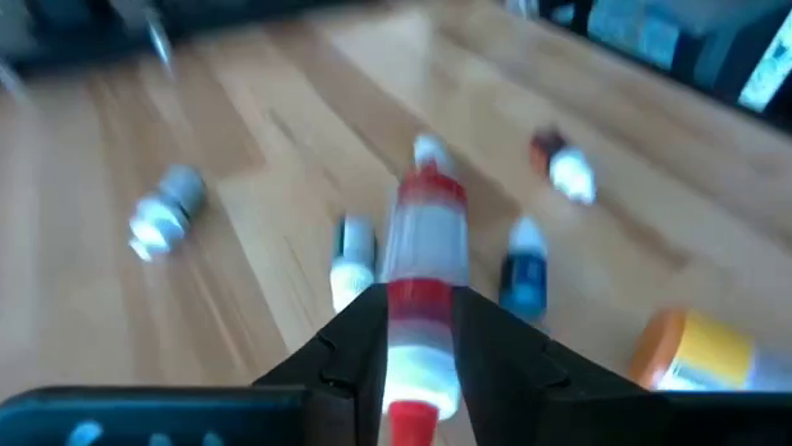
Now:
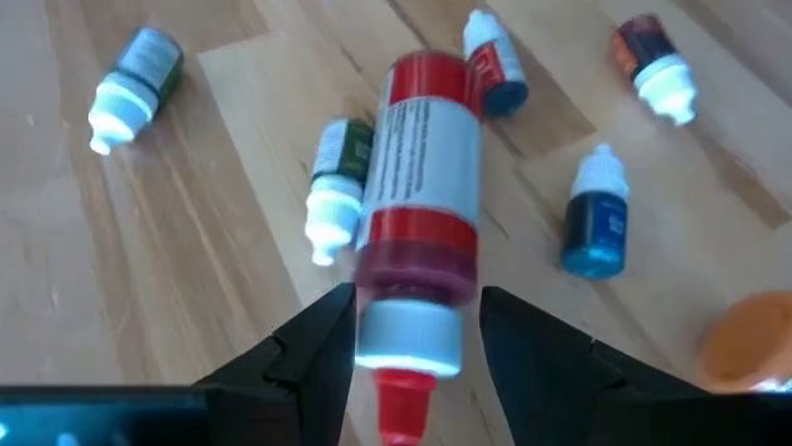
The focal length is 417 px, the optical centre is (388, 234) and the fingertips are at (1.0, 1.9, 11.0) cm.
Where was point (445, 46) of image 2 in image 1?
[402, 161]
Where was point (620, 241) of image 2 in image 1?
[543, 289]
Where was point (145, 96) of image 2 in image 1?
[180, 219]
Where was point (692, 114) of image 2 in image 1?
[594, 191]
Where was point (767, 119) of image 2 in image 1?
[657, 191]
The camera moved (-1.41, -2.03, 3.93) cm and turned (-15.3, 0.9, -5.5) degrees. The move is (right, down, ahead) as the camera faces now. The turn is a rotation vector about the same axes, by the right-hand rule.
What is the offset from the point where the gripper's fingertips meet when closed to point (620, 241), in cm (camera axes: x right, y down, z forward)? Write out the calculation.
In image 1: (543, 289)
Lens distortion: small
With the camera's turn undone = (543, 289) rotated by (15.3, -0.9, 5.5) degrees = (534, 191)
Parallax in x = 534 - 620 = -86 px
Pixels from centre = 534 - 388 = 146 px
Depth = (focal length * move right - pixels from centre * move ahead) / parallax = (417 * (-1.41) - 146 * 3.93) / (-86) = (-587.97 - 573.78) / (-86) = -1161.75 / (-86) = 13.5 cm
Right of the camera = (x - centre x) * depth / focal length = (620 - 388) * 13.5 / 417 = 7.5 cm
Down from the camera = (y - centre y) * depth / focal length = (241 - 234) * 13.5 / 417 = 0.2 cm
Offset = (right, down, depth) - fingertips = (7.5, 0.2, 13.5) - (1.0, 1.9, 11.0) = (6.5, -1.7, 2.5) cm
Would the fingertips close on that exact spot? no
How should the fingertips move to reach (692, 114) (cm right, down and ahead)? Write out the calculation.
In image 1: (594, 191)
Lens distortion: small
With the camera's turn undone = (594, 191) rotated by (15.3, -0.9, 5.5) degrees = (607, 95)
Parallax in x = 607 - 692 = -85 px
Pixels from centre = 607 - 388 = 219 px
Depth = (focal length * move right - pixels from centre * move ahead) / parallax = (417 * (-1.41) - 219 * 3.93) / (-85) = (-587.97 - 860.67) / (-85) = -1448.64 / (-85) = 17.0 cm
Right of the camera: about 12.6 cm
Down from the camera: about -5.0 cm
Offset = (right, down, depth) - fingertips = (12.6, -5.0, 17.0) - (1.0, 1.9, 11.0) = (11.6, -6.9, 6.0) cm
Would the fingertips close on that exact spot? no
